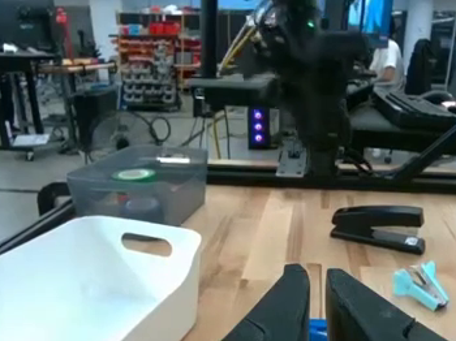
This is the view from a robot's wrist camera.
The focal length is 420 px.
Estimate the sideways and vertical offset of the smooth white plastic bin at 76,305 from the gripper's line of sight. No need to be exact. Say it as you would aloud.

left: twenty centimetres, down: sixteen centimetres

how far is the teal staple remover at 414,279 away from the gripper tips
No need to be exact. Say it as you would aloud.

forty centimetres

